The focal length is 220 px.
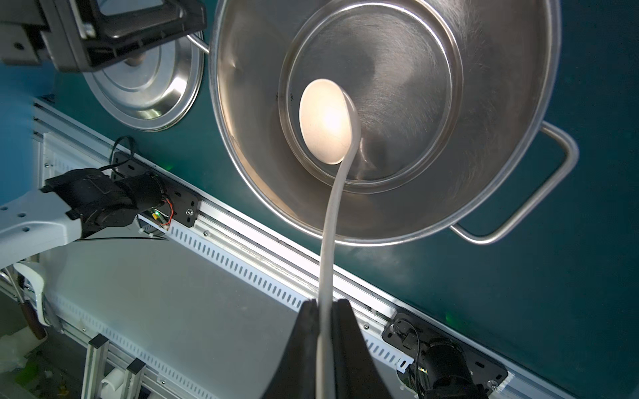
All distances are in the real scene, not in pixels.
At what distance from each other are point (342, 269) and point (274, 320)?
185 millimetres

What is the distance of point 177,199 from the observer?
1.401ft

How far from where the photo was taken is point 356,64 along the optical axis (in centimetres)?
32.4

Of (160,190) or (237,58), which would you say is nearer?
(237,58)

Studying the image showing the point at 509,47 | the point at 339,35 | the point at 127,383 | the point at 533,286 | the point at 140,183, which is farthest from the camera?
the point at 127,383

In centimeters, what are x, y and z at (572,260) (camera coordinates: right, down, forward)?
(36.8, 9.5, 32.4)

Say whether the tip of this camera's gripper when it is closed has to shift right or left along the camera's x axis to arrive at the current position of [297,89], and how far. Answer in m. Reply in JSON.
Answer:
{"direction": "left", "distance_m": 0.038}

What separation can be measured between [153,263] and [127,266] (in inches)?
3.06

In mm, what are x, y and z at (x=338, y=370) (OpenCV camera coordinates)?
(6, 47, 63)

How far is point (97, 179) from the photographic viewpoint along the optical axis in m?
0.332

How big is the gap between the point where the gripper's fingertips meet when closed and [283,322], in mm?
419

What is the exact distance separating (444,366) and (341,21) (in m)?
0.512

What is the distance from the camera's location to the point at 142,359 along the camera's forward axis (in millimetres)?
576

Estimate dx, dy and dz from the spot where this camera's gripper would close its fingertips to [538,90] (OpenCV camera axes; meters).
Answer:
(0.149, -0.116, 0.062)

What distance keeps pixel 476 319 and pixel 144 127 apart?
0.662 meters

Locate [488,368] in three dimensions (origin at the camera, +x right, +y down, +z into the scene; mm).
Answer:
(285, 279, 376)

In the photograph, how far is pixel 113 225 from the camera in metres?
0.343

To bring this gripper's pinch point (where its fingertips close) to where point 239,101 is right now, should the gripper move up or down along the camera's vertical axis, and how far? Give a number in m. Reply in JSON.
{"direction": "up", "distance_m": 0.134}

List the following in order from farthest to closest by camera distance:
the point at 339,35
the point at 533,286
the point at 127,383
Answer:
the point at 127,383 > the point at 533,286 > the point at 339,35

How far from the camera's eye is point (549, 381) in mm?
369

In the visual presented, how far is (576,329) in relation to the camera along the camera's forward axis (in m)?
0.343

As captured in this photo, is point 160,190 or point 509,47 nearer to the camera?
point 509,47

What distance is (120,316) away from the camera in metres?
0.555

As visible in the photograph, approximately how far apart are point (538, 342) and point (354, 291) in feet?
0.976

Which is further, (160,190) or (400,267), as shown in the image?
(160,190)

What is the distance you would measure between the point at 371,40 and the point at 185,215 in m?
0.427

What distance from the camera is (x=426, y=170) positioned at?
13.01 inches
